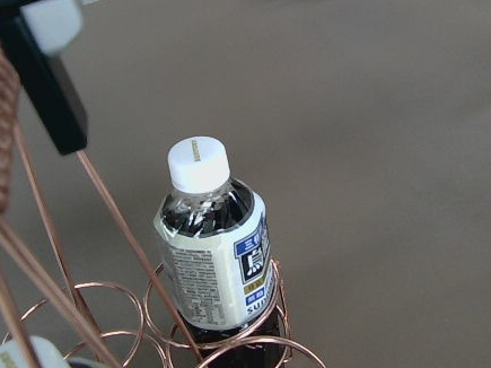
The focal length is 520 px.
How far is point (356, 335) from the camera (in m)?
0.418
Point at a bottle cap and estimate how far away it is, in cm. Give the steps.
Location: (199, 168)
Opposite edges: (169, 171), (227, 159)
Size in the image = √((227 - 169)² + (171 - 159)²) = 59 px
Actual size ≈ 2.9 cm
Depth = focal length × actual size / size in the image = 520 × 2.9 / 59 = 25.6 cm
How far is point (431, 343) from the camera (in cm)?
40.1
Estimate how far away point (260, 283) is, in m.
0.299
